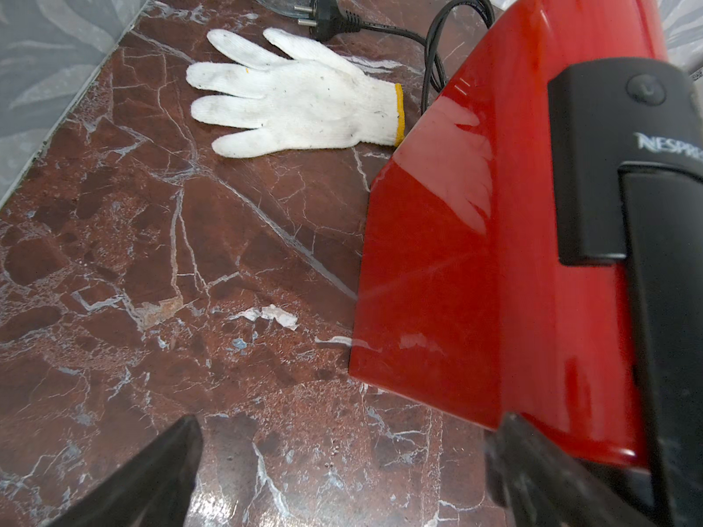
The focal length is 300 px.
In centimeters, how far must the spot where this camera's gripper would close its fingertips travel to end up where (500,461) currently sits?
5.0

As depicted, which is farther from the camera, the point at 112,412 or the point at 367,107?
the point at 367,107

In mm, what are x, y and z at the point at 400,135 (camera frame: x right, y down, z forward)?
(51, -126, 310)

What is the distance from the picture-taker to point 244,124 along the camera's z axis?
0.902ft

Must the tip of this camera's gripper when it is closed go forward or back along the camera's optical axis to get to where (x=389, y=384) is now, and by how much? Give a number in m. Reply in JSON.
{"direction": "forward", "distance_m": 0.090}

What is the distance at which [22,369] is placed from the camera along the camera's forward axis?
20.2cm

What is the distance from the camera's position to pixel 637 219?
0.292 feet

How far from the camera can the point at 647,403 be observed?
0.253ft

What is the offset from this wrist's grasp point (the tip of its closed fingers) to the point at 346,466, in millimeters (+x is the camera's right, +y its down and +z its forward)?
(-4, 101, 141)

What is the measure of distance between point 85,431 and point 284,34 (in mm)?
362

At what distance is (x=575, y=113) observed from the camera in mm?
105

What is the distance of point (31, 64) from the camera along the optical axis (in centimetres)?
25.0

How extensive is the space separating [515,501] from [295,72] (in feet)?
1.11

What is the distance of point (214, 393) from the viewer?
0.741 ft

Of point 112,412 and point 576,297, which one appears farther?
point 112,412

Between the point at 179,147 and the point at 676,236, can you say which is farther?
the point at 179,147

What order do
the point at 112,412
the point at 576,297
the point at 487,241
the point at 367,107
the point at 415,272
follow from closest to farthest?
the point at 576,297, the point at 487,241, the point at 415,272, the point at 112,412, the point at 367,107

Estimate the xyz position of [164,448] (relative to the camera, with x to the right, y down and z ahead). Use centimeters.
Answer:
(-5.0, 4.6, 7.8)

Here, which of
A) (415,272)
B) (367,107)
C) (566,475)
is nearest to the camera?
(566,475)

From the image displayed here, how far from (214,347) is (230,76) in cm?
23.4

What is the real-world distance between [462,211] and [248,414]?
206 millimetres

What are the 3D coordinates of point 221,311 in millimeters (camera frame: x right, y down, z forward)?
(-106, 36, 240)

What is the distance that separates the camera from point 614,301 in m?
0.09

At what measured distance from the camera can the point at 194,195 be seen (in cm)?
25.5

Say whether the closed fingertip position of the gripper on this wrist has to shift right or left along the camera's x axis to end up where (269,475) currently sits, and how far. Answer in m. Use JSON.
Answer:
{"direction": "left", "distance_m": 0.061}

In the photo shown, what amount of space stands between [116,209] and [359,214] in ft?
0.67

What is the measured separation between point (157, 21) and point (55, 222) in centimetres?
20.3
